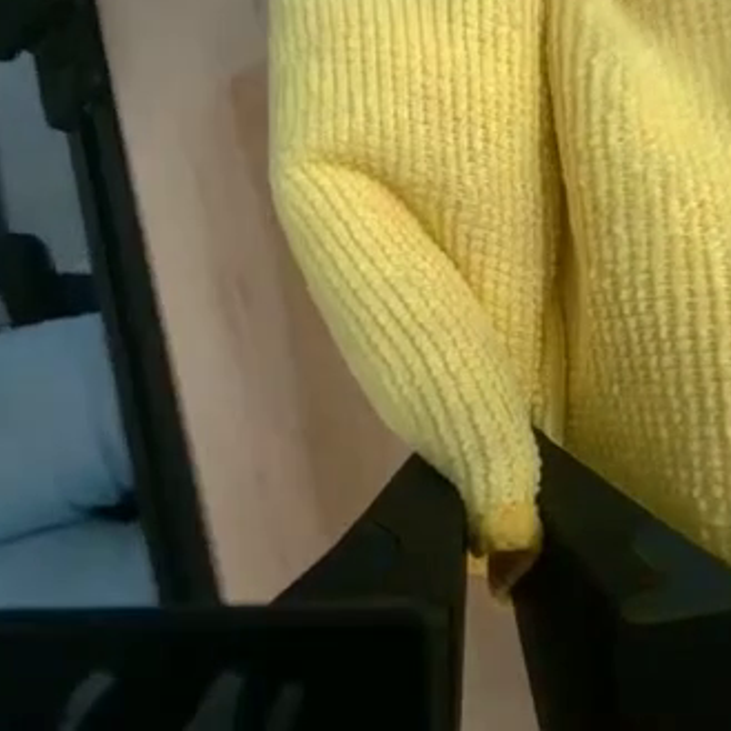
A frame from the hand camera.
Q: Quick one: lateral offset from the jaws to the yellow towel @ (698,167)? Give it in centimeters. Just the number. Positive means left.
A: -3.2
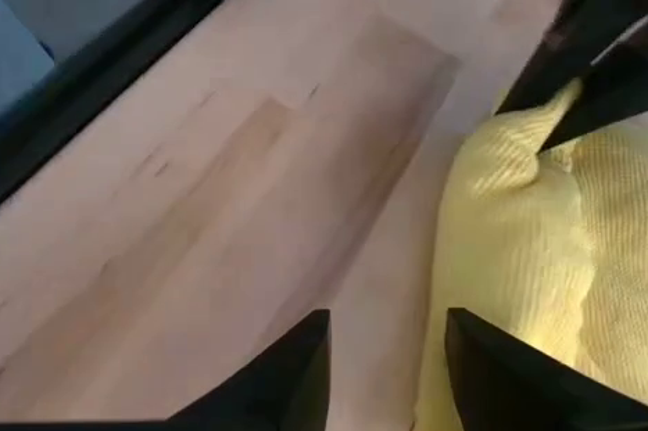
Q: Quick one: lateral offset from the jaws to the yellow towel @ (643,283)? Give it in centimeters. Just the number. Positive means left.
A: -9.5
